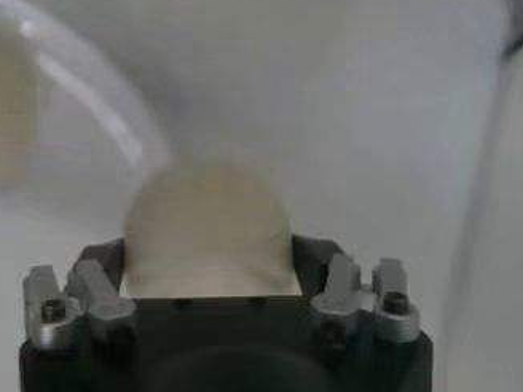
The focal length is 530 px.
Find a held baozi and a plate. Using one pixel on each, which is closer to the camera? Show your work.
Held baozi: pixel (208, 228), depth ≈ 23.3 cm
Plate: pixel (101, 113), depth ≈ 31.0 cm
Comparison: 23.3 < 31.0
Closer to the camera: held baozi
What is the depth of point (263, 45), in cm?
35.7
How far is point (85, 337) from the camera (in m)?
0.148
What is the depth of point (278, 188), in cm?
35.6
